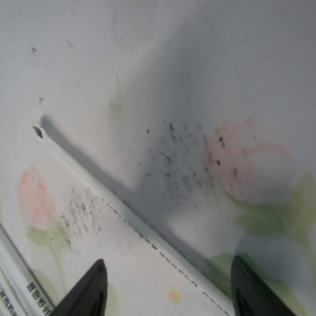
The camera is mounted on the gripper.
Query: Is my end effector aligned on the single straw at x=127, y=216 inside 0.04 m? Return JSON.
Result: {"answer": true}
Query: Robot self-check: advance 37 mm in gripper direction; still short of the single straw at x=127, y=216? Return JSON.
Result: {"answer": false}
